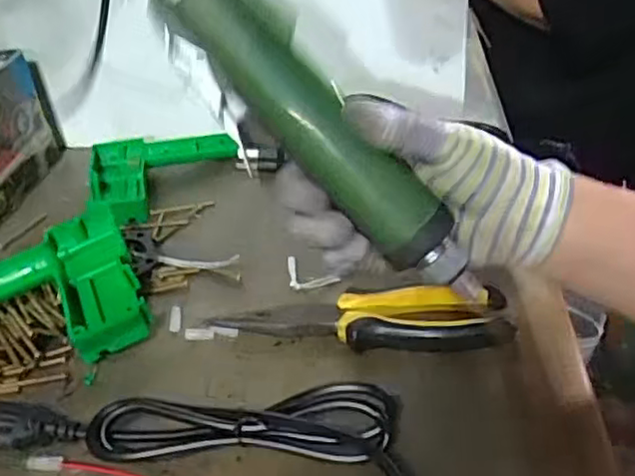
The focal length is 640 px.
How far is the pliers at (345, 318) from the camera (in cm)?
41.4
